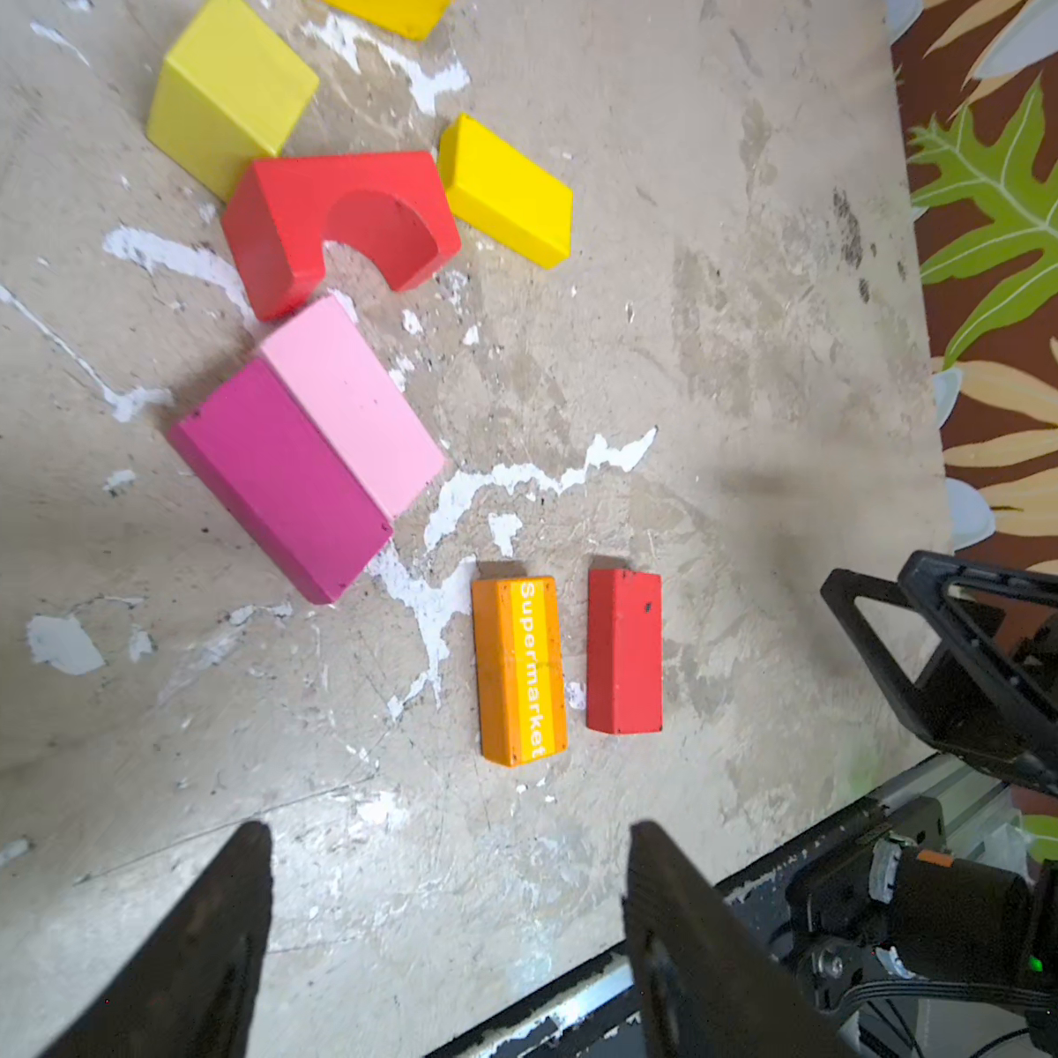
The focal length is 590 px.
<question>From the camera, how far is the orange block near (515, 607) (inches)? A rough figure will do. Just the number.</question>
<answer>8</answer>
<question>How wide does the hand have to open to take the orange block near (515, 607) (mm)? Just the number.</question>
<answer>30</answer>
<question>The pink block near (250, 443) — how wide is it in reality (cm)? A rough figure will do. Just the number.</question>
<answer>3</answer>
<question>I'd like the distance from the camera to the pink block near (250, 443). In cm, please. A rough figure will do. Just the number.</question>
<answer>16</answer>
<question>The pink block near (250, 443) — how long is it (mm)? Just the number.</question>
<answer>59</answer>
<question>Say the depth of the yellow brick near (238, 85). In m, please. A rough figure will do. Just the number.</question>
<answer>0.15</answer>
